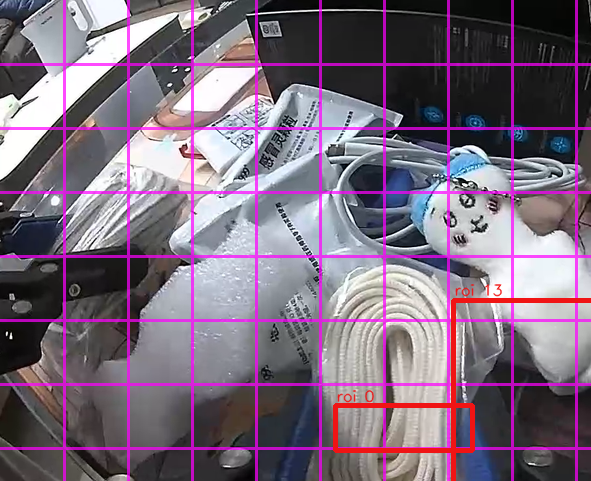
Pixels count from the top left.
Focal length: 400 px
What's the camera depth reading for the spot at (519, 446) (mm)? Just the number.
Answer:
68
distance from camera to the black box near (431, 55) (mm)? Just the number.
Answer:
157
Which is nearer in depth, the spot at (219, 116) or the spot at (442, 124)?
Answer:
spot at (442, 124)
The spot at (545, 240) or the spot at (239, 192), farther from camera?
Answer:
spot at (239, 192)
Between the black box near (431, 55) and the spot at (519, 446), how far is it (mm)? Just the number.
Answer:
156
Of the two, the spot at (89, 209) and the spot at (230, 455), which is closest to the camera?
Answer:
spot at (230, 455)
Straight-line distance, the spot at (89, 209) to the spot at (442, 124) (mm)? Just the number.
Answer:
175
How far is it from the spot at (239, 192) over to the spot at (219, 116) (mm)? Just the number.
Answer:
142
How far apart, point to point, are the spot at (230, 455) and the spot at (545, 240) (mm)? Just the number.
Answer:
106
